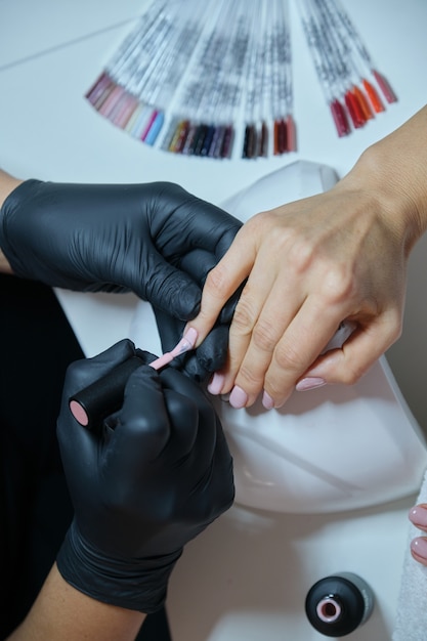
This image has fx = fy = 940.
required jaw opening for the black latex glove @ <139, 481>	89 mm
object width the nail polish bottle	35 mm
